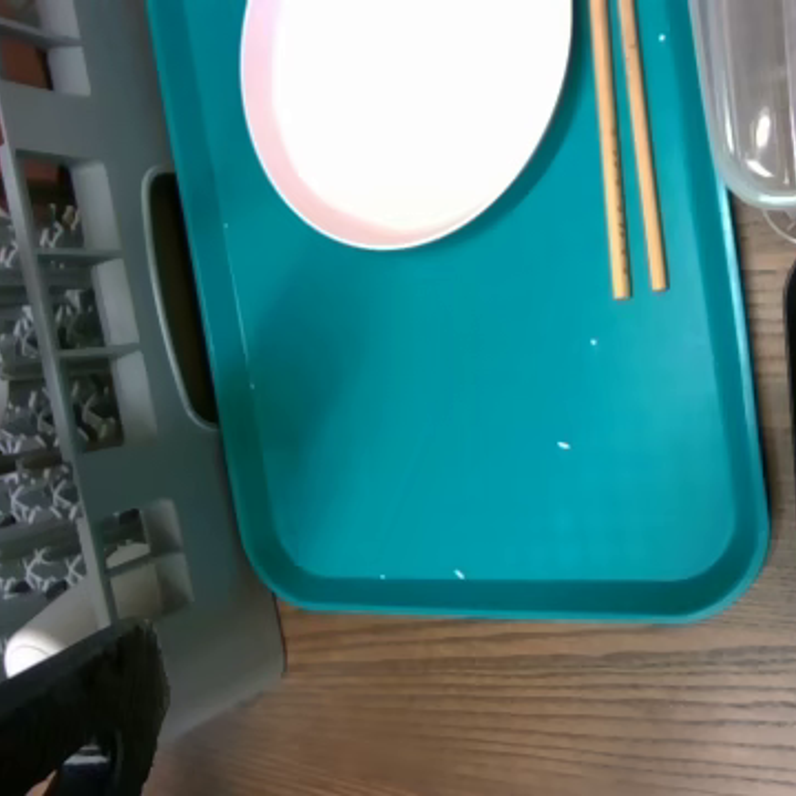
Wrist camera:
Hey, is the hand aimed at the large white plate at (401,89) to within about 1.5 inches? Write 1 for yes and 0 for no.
0
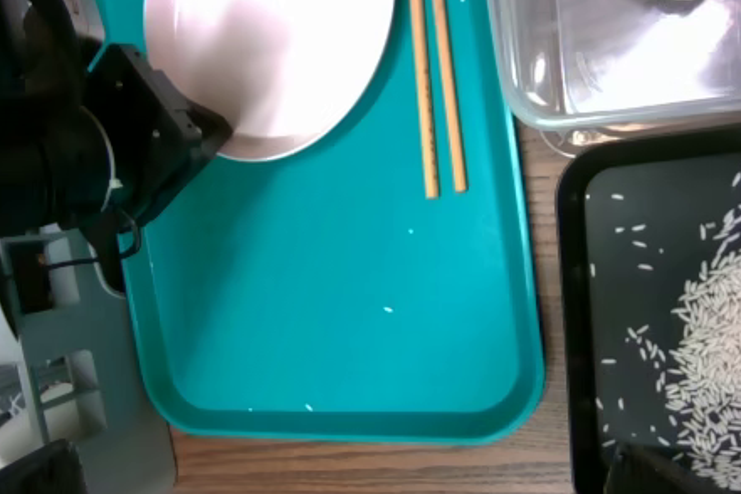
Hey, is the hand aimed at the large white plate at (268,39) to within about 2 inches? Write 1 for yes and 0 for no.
0
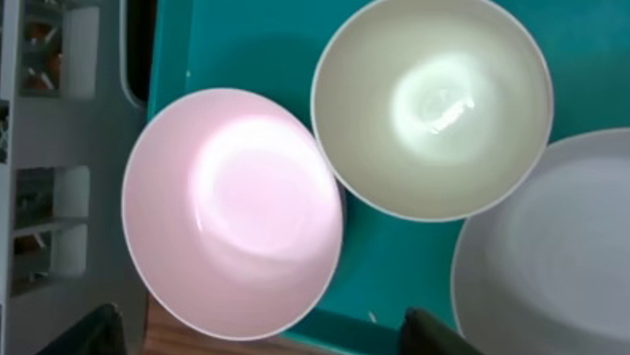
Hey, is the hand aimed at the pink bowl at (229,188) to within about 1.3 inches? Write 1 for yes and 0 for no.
0
